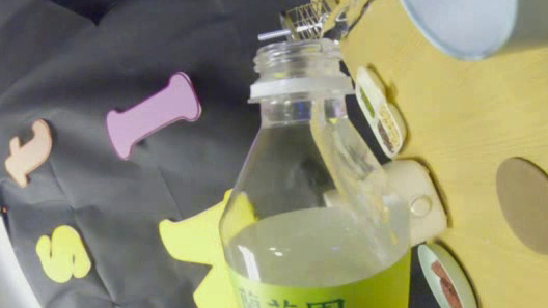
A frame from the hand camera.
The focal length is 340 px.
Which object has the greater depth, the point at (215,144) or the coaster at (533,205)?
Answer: The point at (215,144) is deeper.
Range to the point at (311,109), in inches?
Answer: About 3.9 inches.
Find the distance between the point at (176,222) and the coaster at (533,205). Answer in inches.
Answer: Approximately 32.0 inches.
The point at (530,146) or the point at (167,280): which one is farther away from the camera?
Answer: The point at (167,280) is the farther one.
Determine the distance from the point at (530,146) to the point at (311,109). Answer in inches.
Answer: It's about 8.6 inches.
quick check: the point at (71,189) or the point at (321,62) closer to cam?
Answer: Should be the point at (321,62).
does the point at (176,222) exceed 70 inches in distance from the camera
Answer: No
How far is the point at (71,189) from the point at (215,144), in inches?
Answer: Roughly 21.8 inches in a straight line.
